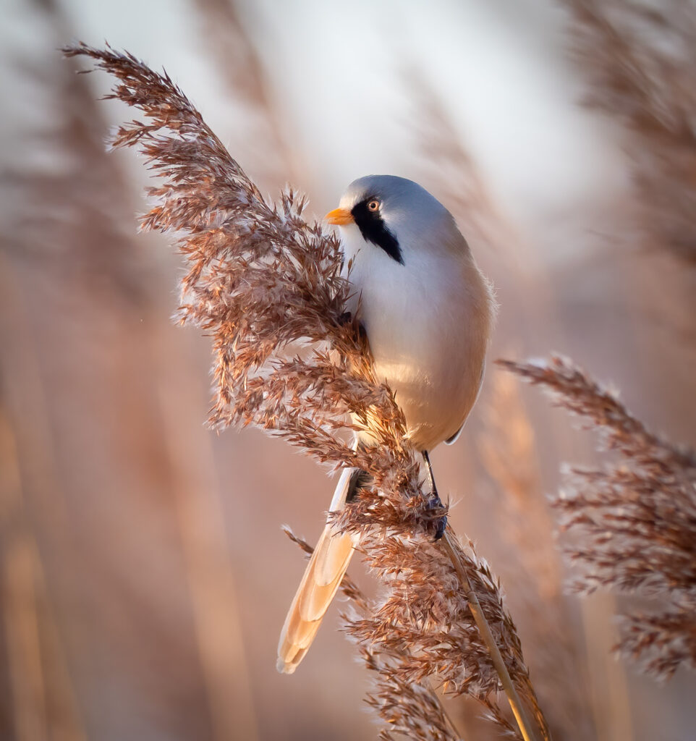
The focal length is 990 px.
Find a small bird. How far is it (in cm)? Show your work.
Pixel: (406, 349)
Endpoints: (292, 671), (433, 197)
Size in the image = √((433 − 292)² + (671 − 197)²) = 495 px
Physical size ≈ 14.2 cm
Distance = focal length × physical size / size in the image = 990 × 14.2 / 495 = 28.4 cm
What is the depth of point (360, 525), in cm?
25.0
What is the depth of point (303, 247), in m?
0.257
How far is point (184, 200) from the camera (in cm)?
25.0
